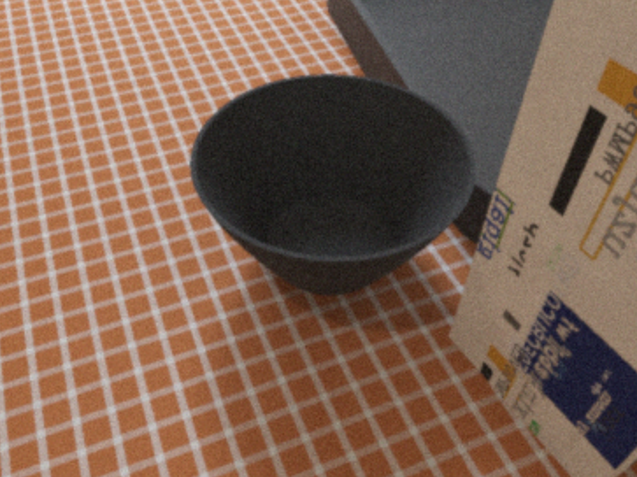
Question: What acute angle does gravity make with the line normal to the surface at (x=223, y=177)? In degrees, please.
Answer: 64

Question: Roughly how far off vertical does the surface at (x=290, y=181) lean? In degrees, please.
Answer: 29

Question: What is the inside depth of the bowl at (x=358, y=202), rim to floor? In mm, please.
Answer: 54

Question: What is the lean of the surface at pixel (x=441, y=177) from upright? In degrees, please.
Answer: 25

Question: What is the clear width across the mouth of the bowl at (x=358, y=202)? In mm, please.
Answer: 115

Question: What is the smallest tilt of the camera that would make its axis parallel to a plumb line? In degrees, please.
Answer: 42

